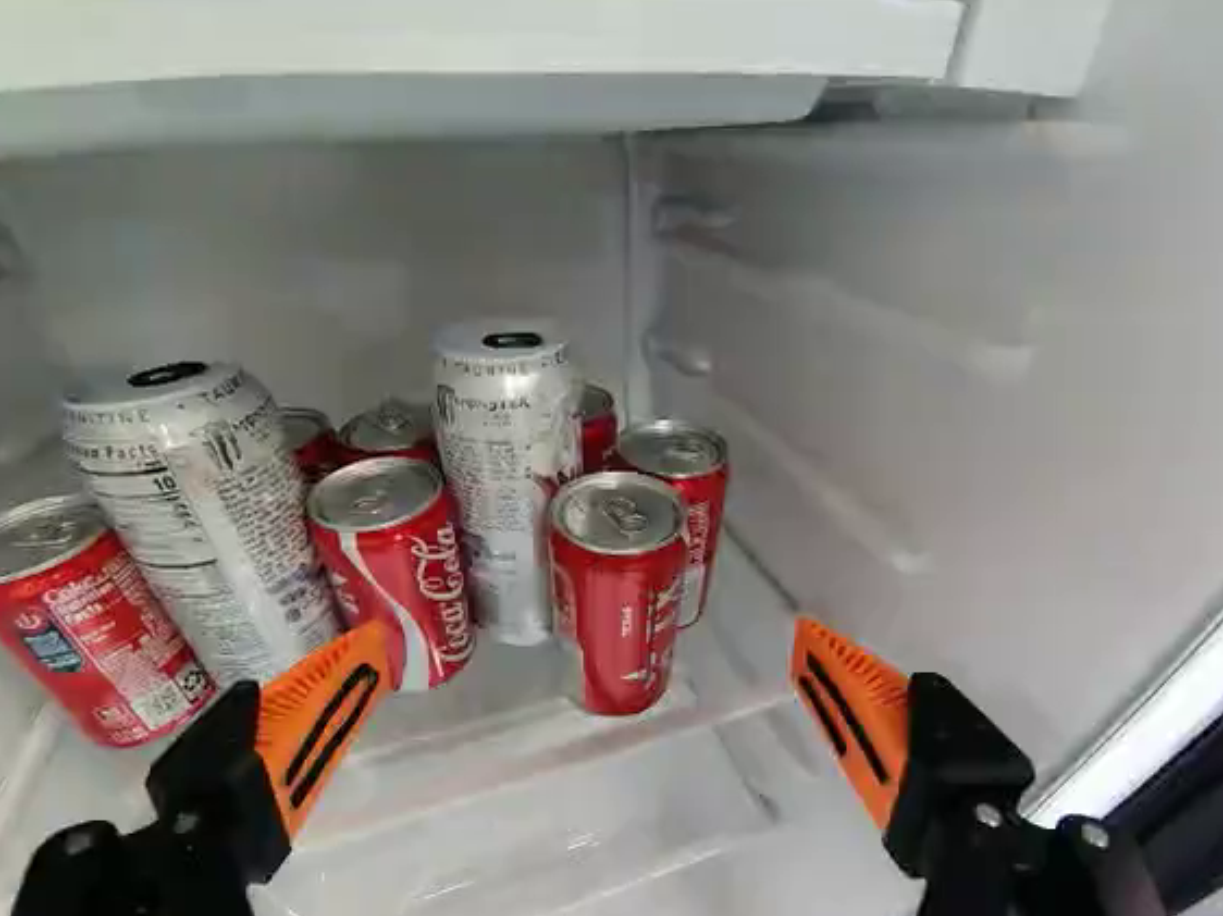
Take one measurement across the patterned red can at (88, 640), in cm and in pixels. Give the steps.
Real size: about 11.1 cm
Endpoints: (4, 515), (154, 739)
Apparent size = sqrt((154 - 4)^2 + (739 - 515)^2) = 270 px
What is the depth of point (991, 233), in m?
0.164
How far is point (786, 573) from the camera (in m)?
0.308
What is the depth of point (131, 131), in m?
0.104
